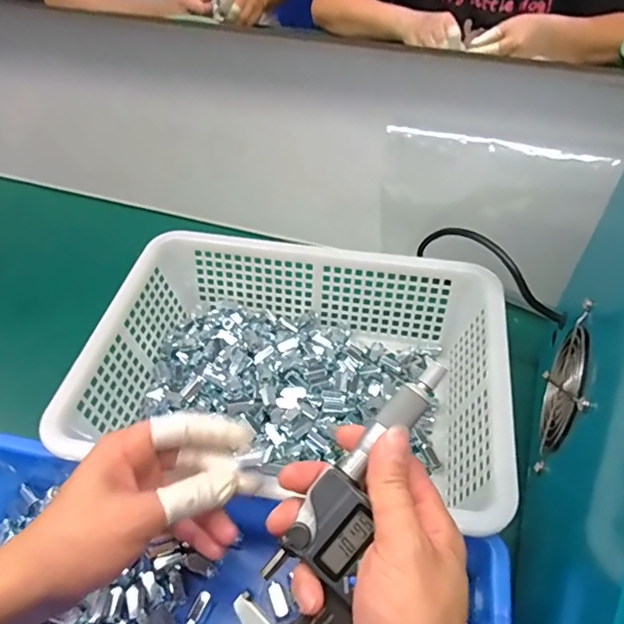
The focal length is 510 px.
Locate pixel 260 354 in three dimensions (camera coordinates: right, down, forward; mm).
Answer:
(-45, 37, 441)

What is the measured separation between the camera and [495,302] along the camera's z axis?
414mm

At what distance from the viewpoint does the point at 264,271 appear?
48.1cm

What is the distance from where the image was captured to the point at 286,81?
1.566ft

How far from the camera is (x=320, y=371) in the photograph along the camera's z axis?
450 mm

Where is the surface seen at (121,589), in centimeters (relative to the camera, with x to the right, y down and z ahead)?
(-12.9, 18.8, 33.9)

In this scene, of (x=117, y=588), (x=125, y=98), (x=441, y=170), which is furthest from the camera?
(x=125, y=98)

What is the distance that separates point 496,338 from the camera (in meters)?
0.40

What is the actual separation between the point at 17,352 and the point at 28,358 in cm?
1.3

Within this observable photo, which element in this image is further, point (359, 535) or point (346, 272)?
point (346, 272)

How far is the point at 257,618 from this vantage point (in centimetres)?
24.3

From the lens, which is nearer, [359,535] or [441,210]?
[359,535]

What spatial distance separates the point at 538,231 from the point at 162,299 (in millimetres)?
333

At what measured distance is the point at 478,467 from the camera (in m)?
0.35

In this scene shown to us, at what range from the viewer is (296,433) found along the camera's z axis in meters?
0.40

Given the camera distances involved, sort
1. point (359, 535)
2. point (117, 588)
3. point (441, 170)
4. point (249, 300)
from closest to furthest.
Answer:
point (359, 535) → point (117, 588) → point (441, 170) → point (249, 300)

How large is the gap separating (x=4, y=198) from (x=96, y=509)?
0.58 metres

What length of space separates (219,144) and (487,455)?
0.44 metres

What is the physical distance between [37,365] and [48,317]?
0.06 m

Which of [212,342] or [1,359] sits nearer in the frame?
[212,342]

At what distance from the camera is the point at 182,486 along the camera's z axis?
0.27 m

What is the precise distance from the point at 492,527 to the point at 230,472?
15.7 cm

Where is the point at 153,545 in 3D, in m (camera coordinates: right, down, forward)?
(-0.114, 0.168, 0.361)
